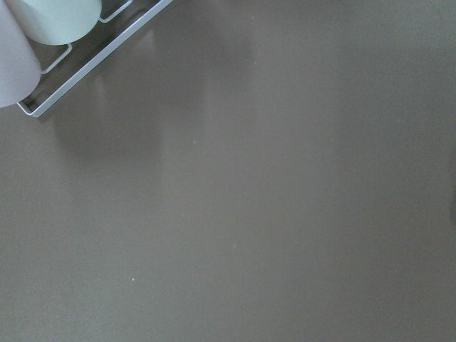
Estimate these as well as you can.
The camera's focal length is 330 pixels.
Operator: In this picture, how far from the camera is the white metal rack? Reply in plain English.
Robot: That's 369 millimetres.
